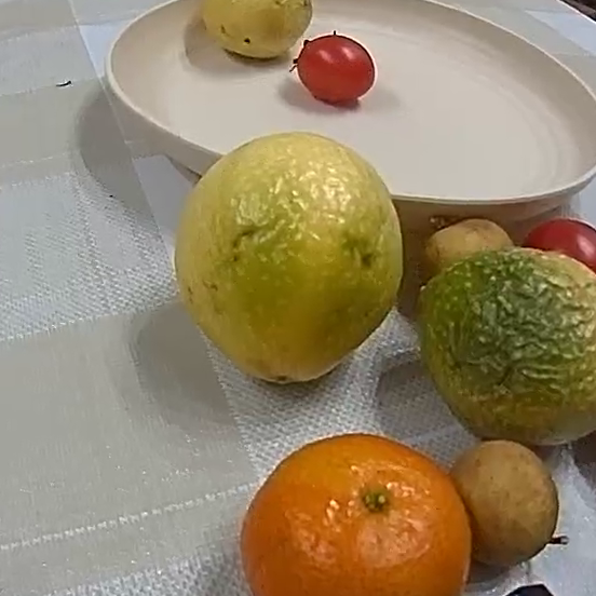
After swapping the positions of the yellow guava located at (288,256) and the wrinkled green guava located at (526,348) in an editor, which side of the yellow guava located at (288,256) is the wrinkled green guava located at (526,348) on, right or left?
Left
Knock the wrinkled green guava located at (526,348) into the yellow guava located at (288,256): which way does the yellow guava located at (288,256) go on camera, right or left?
Left
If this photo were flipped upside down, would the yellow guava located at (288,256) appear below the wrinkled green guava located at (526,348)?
Yes
